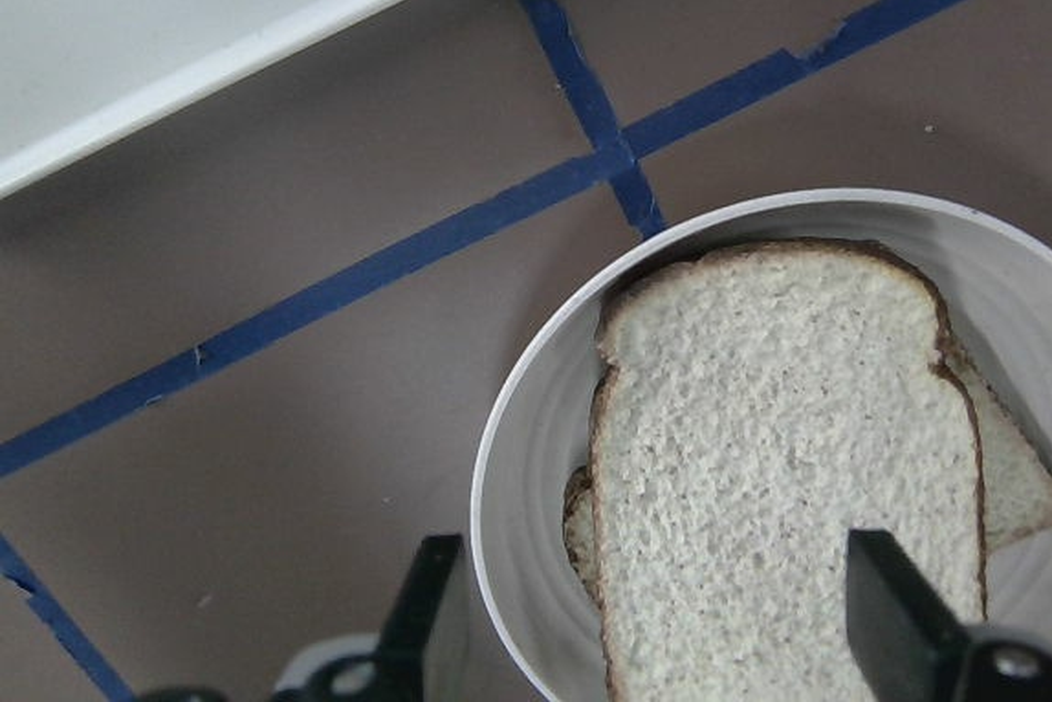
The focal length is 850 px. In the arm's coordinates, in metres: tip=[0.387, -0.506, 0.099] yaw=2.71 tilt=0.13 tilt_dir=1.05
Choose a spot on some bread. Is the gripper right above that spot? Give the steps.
Bread: at (779, 409)
Going straight down, the gripper lands at: (636, 406)
Gap right in the image ≈ 0.037 m
Gap up in the image ≈ 0.001 m
Image right, in the arm's axes = (cos(yaw), sin(yaw)) = (cos(2.71), sin(2.71)) = (-0.908, 0.418)
Image up, in the arm's axes = (-sin(yaw), cos(yaw)) = (-0.418, -0.908)
Move = gap right · image right + gap up · image up = 0.037 · (-0.908, 0.418) + 0.001 · (-0.418, -0.908) = (-0.034, 0.015) m
New position = tip + move = (0.387, -0.506) + (-0.034, 0.015) = (0.353, -0.491) m
Distance to move = √((-0.034)² + 0.015²) = 0.037 m
Lined up (within 0.02 m)? 0.037 ≥ 0.02, so no
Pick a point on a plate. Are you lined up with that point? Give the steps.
Plate: at (1045, 336)
Going straight down, the gripper lands at: (636, 406)
Gap right in the image ≈ 0.115 m
Gap up in the image ≈ 0.012 m
Image right, in the arm's axes = (cos(yaw), sin(yaw)) = (cos(2.71), sin(2.71)) = (-0.908, 0.418)
Image up, in the arm's axes = (-sin(yaw), cos(yaw)) = (-0.418, -0.908)
Move = gap right · image right + gap up · image up = 0.115 · (-0.908, 0.418) + 0.012 · (-0.418, -0.908) = (-0.109, 0.037) m
New position = tip + move = (0.387, -0.506) + (-0.109, 0.037) = (0.278, -0.469) m
Distance to move = √((-0.109)² + 0.037²) = 0.115 m
Lined up (within 0.02 m)? 0.115 ≥ 0.02, so no
